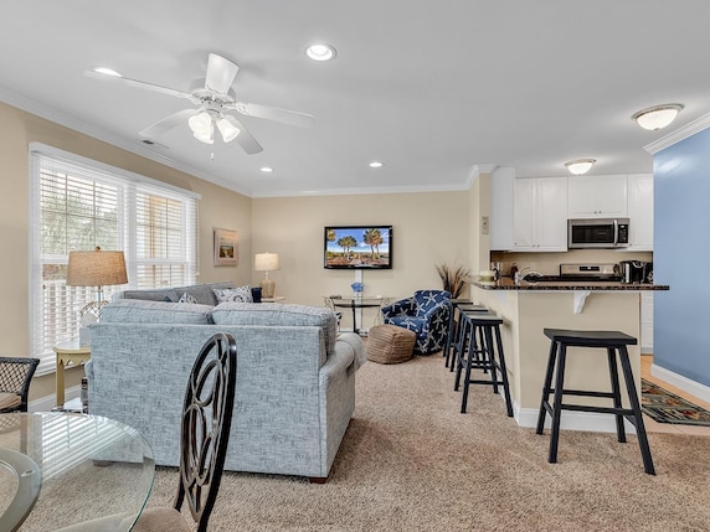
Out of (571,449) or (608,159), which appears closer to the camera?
(571,449)

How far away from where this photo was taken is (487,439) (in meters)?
2.47

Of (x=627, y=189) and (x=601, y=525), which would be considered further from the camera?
(x=627, y=189)

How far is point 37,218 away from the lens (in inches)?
115

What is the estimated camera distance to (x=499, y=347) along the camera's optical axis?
114 inches

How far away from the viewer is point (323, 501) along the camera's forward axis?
1.83m

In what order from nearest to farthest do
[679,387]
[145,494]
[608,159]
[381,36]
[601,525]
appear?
[145,494]
[601,525]
[381,36]
[679,387]
[608,159]

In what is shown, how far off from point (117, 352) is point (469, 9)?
253 cm

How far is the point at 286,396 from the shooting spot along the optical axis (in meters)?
1.96

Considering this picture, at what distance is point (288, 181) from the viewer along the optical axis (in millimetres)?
5516

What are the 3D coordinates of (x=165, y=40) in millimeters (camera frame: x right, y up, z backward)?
(-1024, 1221, -2029)

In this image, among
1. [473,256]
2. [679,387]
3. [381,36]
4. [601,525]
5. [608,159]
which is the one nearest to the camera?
[601,525]

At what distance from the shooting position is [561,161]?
446 centimetres

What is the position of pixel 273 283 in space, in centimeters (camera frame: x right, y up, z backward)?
(-128, -27, -590)

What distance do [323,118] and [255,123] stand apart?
62 centimetres

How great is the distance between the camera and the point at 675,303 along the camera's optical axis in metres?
3.54

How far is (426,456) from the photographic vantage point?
2244mm

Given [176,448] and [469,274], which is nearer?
[176,448]

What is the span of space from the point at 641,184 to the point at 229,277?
5.84 m

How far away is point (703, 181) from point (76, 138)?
5356 millimetres

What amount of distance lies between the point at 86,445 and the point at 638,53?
321cm

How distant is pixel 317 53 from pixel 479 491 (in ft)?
8.24

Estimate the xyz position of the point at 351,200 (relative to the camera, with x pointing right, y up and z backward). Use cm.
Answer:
(-5, 105, -601)
